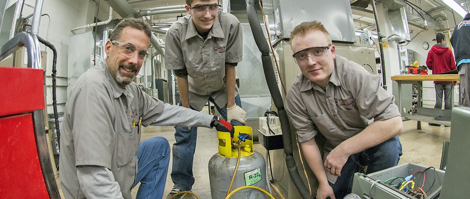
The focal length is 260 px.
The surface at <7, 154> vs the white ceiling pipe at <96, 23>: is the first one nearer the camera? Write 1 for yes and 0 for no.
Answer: 1
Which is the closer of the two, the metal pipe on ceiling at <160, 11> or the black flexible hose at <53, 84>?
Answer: The black flexible hose.
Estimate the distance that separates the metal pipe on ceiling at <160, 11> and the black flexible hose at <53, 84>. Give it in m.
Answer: 2.444 m.
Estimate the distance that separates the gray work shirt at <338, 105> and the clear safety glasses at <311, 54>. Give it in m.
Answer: 0.247 m.
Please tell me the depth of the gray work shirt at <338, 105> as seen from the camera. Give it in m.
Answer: 1.075 m.
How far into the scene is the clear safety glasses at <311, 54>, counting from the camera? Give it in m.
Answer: 1.041 m.
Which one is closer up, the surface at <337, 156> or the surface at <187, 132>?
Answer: The surface at <337, 156>.
